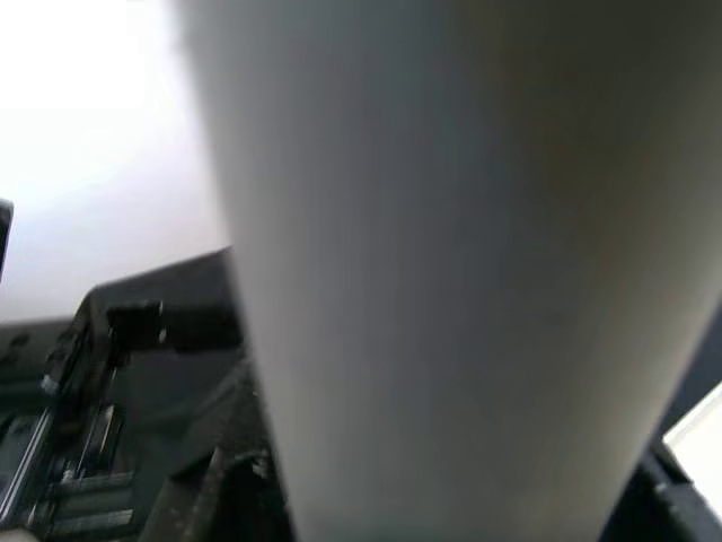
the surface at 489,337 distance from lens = 49 millimeters.
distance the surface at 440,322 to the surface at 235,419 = 38 millimeters.
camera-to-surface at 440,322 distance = 49 millimeters.
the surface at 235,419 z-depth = 69 millimeters.
